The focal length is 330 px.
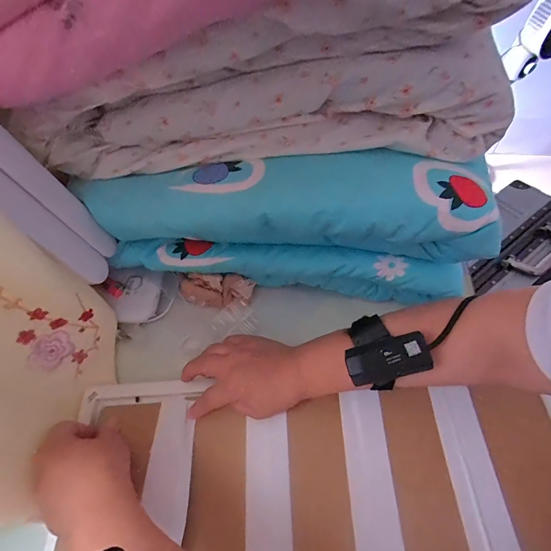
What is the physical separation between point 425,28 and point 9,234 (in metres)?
0.379

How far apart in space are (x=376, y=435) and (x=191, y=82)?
40.5cm

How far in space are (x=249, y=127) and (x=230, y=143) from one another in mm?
26

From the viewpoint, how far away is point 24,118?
12.74 inches

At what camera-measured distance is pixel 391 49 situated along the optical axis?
269mm

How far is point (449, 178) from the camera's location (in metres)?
0.308

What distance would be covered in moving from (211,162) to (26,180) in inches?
6.94

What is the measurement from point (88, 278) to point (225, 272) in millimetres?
159

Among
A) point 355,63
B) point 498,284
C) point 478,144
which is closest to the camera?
point 355,63

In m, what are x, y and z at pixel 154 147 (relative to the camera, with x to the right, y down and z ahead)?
(-0.133, -0.140, 0.356)

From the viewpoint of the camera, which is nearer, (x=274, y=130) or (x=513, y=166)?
(x=274, y=130)

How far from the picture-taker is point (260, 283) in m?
0.447

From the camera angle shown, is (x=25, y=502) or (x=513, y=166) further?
(x=513, y=166)

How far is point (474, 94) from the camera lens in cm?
28.0

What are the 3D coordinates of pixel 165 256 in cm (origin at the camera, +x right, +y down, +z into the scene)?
(-14.2, -2.5, 42.1)

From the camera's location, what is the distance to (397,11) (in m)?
0.234

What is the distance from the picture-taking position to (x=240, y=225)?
1.300ft

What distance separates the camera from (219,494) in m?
0.335

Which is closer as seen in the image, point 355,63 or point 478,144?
point 355,63

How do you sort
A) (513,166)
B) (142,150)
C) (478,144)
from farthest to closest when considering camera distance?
(513,166) → (142,150) → (478,144)

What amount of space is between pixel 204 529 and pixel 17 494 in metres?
0.174

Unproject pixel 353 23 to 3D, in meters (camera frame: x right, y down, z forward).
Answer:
(0.060, -0.193, 0.250)

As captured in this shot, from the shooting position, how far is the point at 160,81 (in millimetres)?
303
